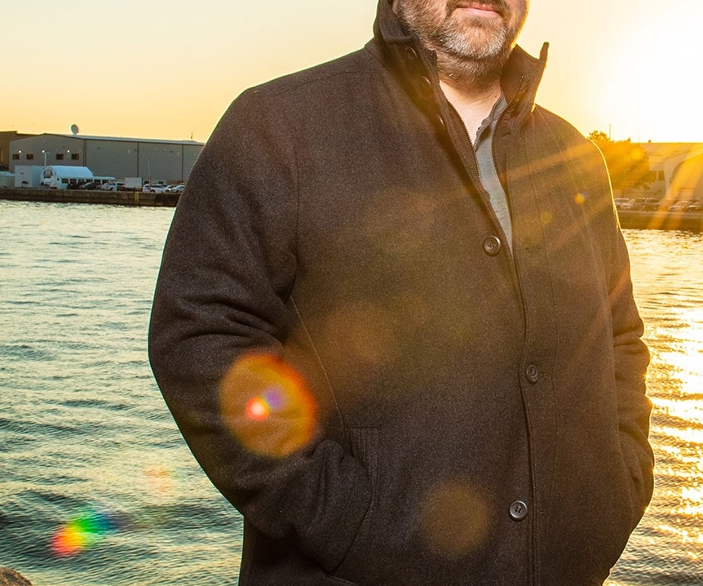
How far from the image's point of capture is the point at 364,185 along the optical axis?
1.53 meters

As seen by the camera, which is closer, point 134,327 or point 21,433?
point 21,433

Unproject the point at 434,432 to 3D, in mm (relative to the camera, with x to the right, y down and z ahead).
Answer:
(117, 196, 1469)

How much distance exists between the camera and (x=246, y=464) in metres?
1.43

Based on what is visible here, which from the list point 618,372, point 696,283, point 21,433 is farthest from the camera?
point 696,283

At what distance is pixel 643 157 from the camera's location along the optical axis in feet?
204

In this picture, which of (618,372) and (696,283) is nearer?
(618,372)

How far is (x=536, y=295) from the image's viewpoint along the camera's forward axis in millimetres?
1553

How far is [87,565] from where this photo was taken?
4929 millimetres

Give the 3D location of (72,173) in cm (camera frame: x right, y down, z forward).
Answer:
(-2114, -912, 8170)

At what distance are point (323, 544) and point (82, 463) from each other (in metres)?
5.57

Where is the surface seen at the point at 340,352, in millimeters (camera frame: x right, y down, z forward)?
(-15, 84, 1502)

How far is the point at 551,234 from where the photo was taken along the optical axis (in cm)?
165

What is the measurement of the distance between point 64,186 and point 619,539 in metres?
83.3

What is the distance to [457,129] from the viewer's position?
157 centimetres

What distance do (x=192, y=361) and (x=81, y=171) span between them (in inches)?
3279

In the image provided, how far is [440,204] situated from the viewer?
1.53 meters

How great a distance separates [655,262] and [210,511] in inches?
872

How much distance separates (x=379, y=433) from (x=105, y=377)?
28.1 feet

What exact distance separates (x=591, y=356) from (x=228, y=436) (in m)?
0.60

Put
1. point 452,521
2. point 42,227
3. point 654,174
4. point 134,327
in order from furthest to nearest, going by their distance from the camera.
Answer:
point 654,174, point 42,227, point 134,327, point 452,521

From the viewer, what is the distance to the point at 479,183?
155cm

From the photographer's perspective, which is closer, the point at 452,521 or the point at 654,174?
the point at 452,521
